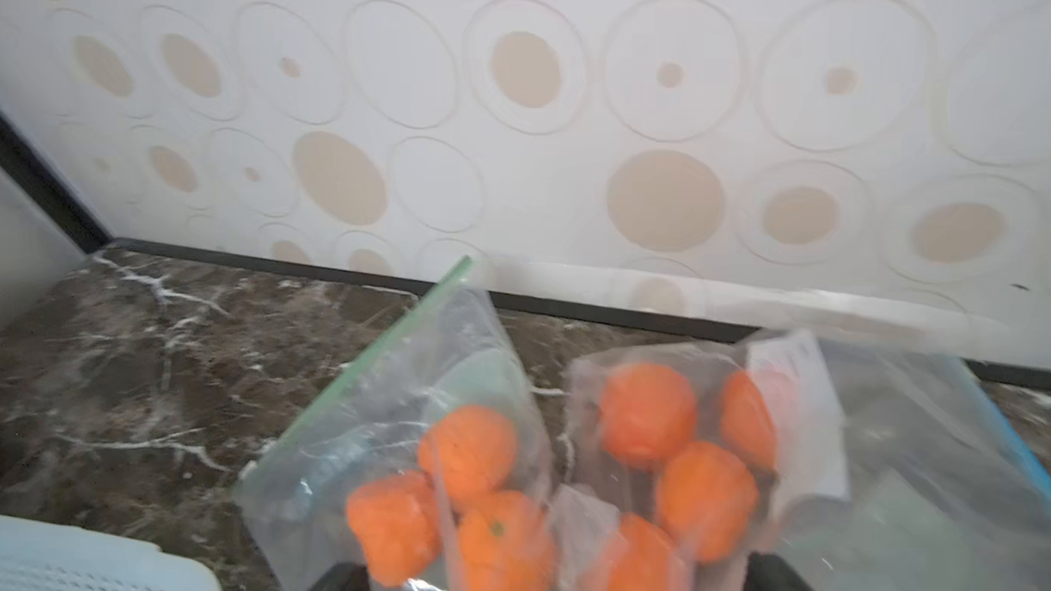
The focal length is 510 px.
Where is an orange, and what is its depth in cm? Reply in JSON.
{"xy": [703, 490], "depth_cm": 31.5}
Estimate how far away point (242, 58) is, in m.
0.465
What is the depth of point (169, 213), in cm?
64.9
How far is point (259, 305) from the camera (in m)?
0.563
